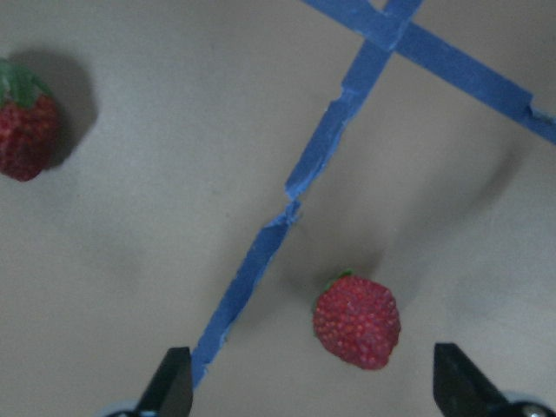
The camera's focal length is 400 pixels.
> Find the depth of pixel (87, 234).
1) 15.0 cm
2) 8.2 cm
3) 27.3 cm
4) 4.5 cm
1)
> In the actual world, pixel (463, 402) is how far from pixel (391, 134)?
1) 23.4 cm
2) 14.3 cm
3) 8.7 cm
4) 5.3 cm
3)
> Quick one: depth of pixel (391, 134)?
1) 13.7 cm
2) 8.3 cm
1)
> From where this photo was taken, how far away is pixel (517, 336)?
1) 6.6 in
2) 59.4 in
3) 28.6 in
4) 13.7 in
1)
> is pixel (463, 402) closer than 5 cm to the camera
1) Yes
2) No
2)
